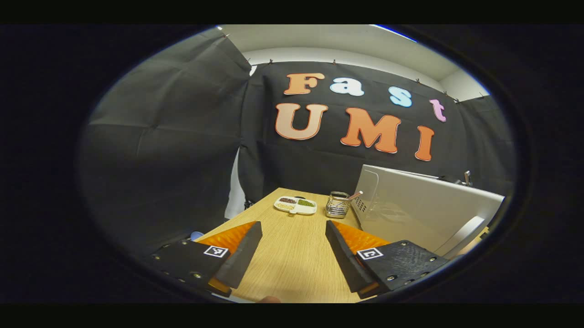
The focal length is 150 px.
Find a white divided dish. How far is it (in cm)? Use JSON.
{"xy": [295, 205], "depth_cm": 53.4}
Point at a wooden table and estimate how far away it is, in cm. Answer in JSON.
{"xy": [292, 260], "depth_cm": 23.4}
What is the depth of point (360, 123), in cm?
78.1
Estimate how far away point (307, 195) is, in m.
0.745
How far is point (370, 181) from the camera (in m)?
0.461
